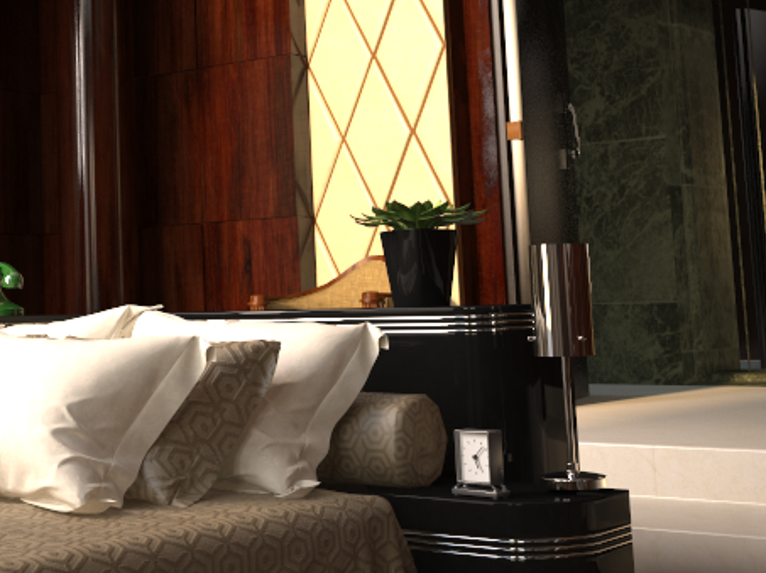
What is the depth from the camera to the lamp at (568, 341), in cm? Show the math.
Edge pixels: (558, 243), (574, 491)
True span across the view: about 40.3 cm
Span in the image = sqrt((574 - 558)^2 + (491 - 243)^2) = 249 px
Focal length: about 1500 px
Depth = focal length * true span / span in the image = 1500 * 40.3 / 249 = 242.8 cm
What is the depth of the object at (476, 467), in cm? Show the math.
Edge pixels: (480, 429), (480, 496)
True span across the view: about 10.7 cm
Span in the image = 496 - 429 = 67 px
Depth = focal length * true span / span in the image = 1500 * 10.7 / 67 = 239.6 cm
